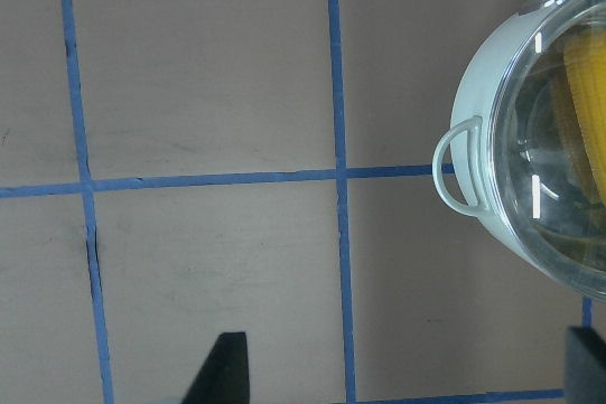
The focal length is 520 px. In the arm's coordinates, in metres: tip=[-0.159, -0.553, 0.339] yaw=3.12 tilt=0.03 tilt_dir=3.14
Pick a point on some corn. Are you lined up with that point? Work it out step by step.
Corn: at (598, 57)
Going straight down, the gripper lands at: (365, 178)
Error right in the picture: about 0.177 m
Error up in the picture: about 0.105 m
Picture right, in the arm's axes = (cos(yaw), sin(yaw)) = (cos(3.12), sin(3.12)) = (-1.000, 0.022)
Picture up, in the arm's axes = (-sin(yaw), cos(yaw)) = (-0.022, -1.000)
Move = error right * picture right + error up * picture up = 0.177 * (-1.000, 0.022) + 0.105 * (-0.022, -1.000) = (-0.179, -0.101) m
New position = tip + move = (-0.159, -0.553) + (-0.179, -0.101) = (-0.338, -0.654) m
Distance to move = sqrt((-0.179)^2 + (-0.101)^2) = 0.206 m
Lined up (within 0.02 m)? 0.206 >= 0.02, so no
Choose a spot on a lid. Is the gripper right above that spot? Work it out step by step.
Lid: at (603, 120)
Going straight down, the gripper lands at: (365, 178)
Error right in the picture: about 0.183 m
Error up in the picture: about 0.057 m
Picture right, in the arm's axes = (cos(yaw), sin(yaw)) = (cos(3.12), sin(3.12)) = (-1.000, 0.022)
Picture up, in the arm's axes = (-sin(yaw), cos(yaw)) = (-0.022, -1.000)
Move = error right * picture right + error up * picture up = 0.183 * (-1.000, 0.022) + 0.057 * (-0.022, -1.000) = (-0.184, -0.053) m
New position = tip + move = (-0.159, -0.553) + (-0.184, -0.053) = (-0.343, -0.606) m
Distance to move = sqrt((-0.184)^2 + (-0.053)^2) = 0.191 m
Lined up (within 0.02 m)? 0.191 >= 0.02, so no
